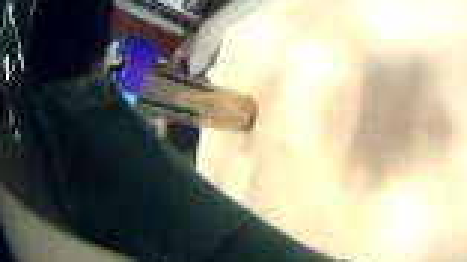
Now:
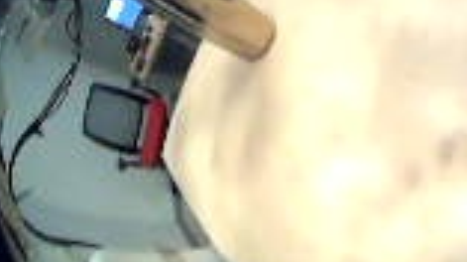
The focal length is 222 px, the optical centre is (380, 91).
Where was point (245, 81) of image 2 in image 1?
[243, 148]
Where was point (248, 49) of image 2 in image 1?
[237, 122]
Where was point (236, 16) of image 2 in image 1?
[221, 102]
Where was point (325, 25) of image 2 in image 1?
[288, 91]
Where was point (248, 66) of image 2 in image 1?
[241, 136]
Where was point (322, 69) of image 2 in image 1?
[294, 127]
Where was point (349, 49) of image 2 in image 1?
[308, 106]
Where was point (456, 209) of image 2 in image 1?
[404, 209]
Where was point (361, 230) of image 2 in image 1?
[346, 240]
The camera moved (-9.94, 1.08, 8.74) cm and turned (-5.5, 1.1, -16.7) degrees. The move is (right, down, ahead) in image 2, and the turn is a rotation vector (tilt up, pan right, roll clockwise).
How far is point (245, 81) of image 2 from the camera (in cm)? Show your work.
In image 1: (243, 148)
Lens distortion: too large to triangulate
Estimated depth ≈ 41.0 cm
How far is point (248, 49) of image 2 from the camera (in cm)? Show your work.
In image 1: (237, 122)
Lens distortion: too large to triangulate
Estimated depth ≈ 38.0 cm
